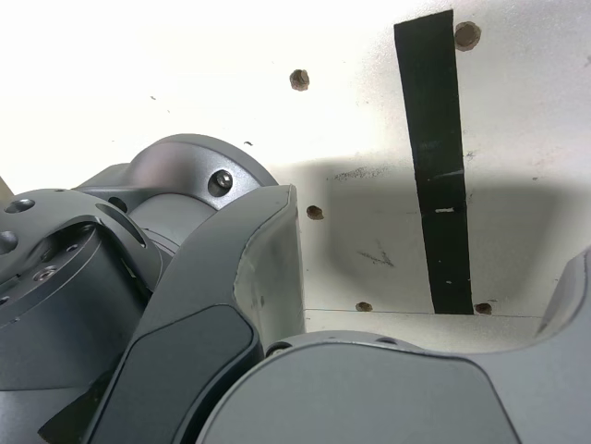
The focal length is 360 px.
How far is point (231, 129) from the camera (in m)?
0.176
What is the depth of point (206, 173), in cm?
17.5
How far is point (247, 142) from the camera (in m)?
0.177
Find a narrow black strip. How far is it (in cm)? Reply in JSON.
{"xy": [426, 48], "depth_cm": 13.2}
